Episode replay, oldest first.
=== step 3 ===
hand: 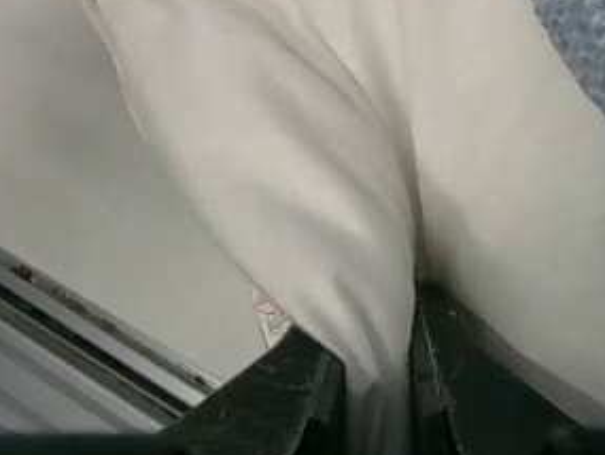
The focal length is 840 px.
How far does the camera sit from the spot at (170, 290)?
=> 468 millimetres
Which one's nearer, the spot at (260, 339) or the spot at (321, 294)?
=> The spot at (321, 294)
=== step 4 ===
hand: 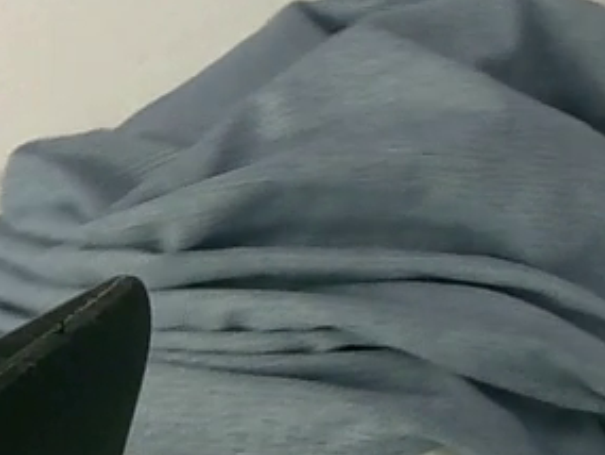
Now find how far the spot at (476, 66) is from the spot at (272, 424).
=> 152 millimetres
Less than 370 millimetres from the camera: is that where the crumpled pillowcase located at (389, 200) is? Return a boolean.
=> True
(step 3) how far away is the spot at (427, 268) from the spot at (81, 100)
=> 381 millimetres
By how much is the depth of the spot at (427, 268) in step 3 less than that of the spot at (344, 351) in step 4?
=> 120 millimetres
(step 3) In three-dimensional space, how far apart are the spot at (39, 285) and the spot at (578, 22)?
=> 433 millimetres
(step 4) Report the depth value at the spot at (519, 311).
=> 272 millimetres
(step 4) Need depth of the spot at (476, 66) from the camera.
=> 311 millimetres
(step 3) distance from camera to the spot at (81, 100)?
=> 485 millimetres
